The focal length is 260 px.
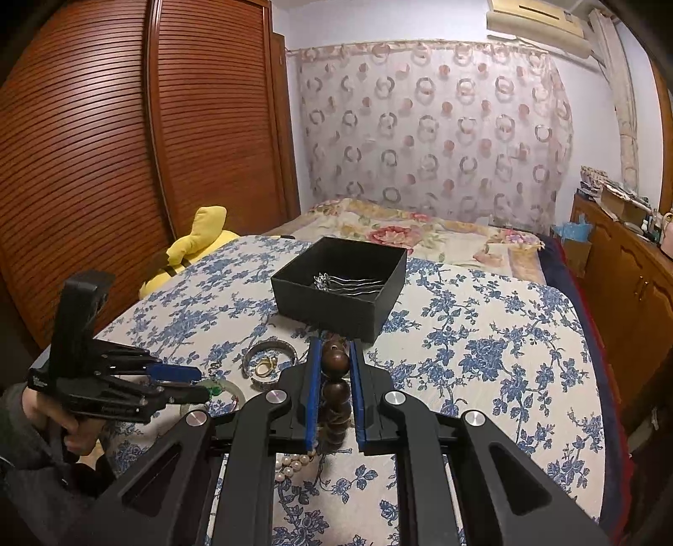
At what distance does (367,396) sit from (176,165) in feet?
3.43

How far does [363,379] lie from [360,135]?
223.6cm

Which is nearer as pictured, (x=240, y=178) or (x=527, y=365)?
(x=527, y=365)

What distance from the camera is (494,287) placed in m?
0.34

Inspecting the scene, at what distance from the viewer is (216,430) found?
2.58 inches

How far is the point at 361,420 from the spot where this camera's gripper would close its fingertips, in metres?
0.06

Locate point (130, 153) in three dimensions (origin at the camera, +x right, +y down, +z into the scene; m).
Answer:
(-0.718, -0.455, 0.610)

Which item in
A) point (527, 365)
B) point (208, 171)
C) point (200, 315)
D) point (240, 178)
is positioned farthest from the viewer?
point (240, 178)

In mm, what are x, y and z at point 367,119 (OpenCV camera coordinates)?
(269, -1345, 1819)

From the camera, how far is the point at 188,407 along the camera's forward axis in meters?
0.21

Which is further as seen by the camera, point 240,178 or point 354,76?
point 354,76

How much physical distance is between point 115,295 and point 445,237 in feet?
4.68

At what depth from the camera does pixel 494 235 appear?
114.0 cm

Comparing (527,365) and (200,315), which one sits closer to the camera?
(527,365)

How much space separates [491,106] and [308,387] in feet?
7.16

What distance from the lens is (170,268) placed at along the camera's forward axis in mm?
634

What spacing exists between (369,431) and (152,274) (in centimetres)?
76.2

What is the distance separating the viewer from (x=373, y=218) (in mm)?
1402

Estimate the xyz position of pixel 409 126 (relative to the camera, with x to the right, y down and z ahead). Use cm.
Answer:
(58.6, -123.5, 171.5)

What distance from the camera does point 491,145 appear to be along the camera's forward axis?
4.910 ft

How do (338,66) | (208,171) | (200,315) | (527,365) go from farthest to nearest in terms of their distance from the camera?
(338,66), (208,171), (200,315), (527,365)

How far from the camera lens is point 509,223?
1717 millimetres

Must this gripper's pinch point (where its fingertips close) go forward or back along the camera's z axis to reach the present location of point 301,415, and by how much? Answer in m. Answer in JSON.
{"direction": "back", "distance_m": 0.056}

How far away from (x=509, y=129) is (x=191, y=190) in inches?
82.18

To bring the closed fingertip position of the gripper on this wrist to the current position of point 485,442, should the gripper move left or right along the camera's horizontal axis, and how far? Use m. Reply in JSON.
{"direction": "right", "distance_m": 0.041}

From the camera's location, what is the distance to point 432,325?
287 mm

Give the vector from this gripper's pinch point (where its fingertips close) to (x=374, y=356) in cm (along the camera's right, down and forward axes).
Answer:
(3.9, 3.9, 12.9)
